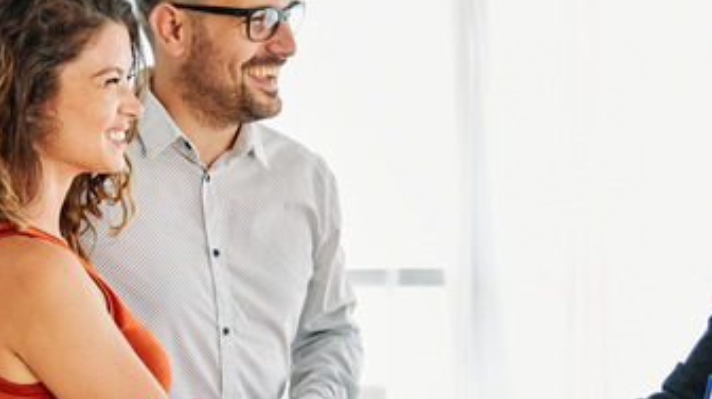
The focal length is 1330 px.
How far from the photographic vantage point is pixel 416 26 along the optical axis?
20.2 feet

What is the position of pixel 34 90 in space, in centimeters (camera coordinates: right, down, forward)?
(-39, -13, 168)

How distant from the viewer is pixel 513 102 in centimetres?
613

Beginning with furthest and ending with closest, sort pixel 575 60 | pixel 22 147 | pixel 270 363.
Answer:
pixel 575 60 → pixel 270 363 → pixel 22 147

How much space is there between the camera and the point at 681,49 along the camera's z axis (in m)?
6.08

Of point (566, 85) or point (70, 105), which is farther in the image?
point (566, 85)

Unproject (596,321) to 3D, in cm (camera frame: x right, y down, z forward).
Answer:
(111, 56, 608)

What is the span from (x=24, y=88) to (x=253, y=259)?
0.59 meters

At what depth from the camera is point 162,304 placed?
6.75 feet

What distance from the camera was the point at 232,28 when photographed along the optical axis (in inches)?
83.7

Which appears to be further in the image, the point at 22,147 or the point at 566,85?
the point at 566,85

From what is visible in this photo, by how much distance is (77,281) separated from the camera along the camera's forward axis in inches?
61.9

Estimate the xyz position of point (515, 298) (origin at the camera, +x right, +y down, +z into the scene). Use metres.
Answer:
(0.75, 0.46, 6.15)

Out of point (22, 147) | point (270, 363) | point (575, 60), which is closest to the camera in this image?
point (22, 147)

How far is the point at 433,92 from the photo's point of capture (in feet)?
20.3

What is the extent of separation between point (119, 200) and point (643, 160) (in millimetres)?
4495

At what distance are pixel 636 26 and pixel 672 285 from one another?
1.22 m

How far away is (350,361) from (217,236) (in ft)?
1.13

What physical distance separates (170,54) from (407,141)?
13.4 ft

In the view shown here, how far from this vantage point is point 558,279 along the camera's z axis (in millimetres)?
6153

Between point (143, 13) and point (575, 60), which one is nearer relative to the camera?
point (143, 13)

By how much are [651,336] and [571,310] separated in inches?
16.7

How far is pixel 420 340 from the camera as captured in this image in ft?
20.5
